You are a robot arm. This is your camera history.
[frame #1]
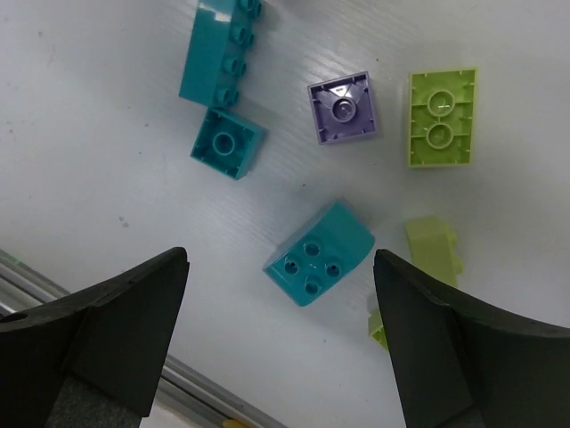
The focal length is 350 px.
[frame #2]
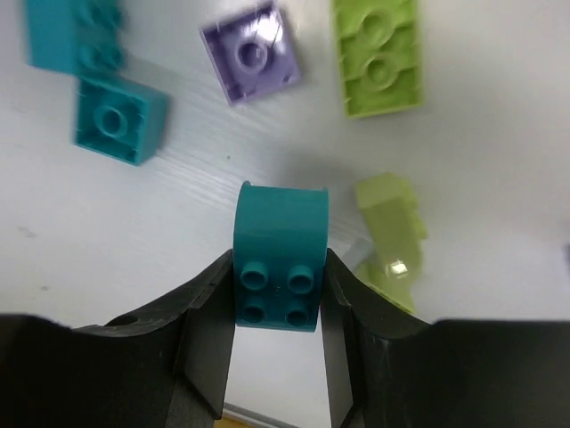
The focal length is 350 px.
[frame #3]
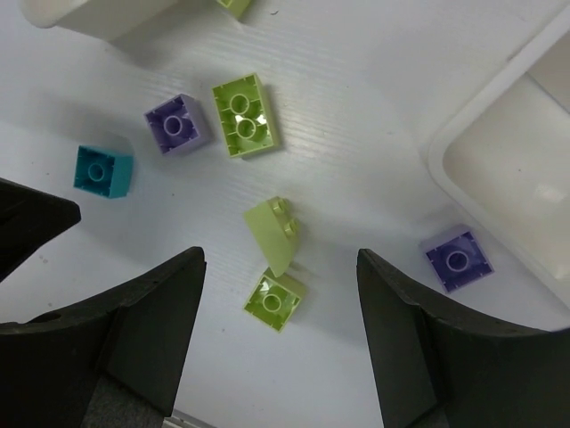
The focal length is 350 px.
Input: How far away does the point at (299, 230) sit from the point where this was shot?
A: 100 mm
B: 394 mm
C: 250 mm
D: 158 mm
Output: C
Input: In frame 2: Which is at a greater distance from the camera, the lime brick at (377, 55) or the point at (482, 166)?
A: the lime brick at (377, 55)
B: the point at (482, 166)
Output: B
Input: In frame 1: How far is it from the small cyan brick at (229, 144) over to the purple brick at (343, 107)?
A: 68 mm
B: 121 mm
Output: A
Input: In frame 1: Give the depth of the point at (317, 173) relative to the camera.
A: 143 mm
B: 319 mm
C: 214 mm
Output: C
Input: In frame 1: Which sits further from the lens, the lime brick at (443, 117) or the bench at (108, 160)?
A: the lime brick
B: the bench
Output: B
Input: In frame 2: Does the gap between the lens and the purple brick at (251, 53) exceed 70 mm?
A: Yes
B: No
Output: A
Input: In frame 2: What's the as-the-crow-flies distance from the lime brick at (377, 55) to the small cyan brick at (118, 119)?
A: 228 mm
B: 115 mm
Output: B
